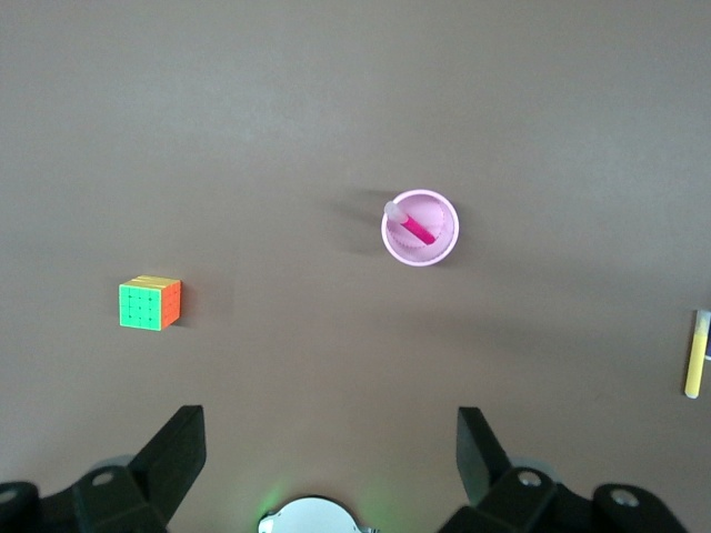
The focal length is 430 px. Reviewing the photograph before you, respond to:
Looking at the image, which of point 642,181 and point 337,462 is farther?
point 337,462

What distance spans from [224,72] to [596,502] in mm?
619

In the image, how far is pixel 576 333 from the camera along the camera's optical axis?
2.034 ft

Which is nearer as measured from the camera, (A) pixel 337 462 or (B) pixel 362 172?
(B) pixel 362 172

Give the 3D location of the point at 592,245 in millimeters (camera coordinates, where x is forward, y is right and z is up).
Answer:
(592, 324, 35)

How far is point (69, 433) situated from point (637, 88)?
0.990 m

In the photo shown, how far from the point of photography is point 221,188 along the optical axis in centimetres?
60.6

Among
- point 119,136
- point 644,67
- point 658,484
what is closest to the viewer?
point 644,67

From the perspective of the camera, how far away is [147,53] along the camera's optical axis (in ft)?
1.882

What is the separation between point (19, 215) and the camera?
0.632 metres

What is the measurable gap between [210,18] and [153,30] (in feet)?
0.260

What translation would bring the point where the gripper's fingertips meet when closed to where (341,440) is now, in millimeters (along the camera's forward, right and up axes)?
(515, -17, -205)

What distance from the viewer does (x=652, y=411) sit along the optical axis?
63.8 centimetres

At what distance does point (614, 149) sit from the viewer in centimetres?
56.4

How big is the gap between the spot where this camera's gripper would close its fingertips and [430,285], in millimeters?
469

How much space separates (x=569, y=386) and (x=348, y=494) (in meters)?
0.388

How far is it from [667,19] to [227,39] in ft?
1.822

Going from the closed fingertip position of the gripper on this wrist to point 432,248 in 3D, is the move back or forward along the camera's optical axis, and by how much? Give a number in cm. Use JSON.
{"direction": "forward", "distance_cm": 39.8}

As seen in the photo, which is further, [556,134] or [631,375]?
[631,375]

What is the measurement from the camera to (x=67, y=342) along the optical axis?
0.671 metres

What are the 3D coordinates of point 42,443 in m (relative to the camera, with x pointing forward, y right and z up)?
(0.714, -0.528, -0.289)

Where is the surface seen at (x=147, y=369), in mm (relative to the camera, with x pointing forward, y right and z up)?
(673, -333, -154)

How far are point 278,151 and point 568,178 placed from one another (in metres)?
0.394

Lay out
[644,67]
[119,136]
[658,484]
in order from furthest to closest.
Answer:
[658,484] → [119,136] → [644,67]

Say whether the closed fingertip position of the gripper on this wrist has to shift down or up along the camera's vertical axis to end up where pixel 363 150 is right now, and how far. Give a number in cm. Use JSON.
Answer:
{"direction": "up", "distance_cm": 22.6}

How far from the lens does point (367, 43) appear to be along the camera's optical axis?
0.555m

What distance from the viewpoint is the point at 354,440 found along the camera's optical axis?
677 mm
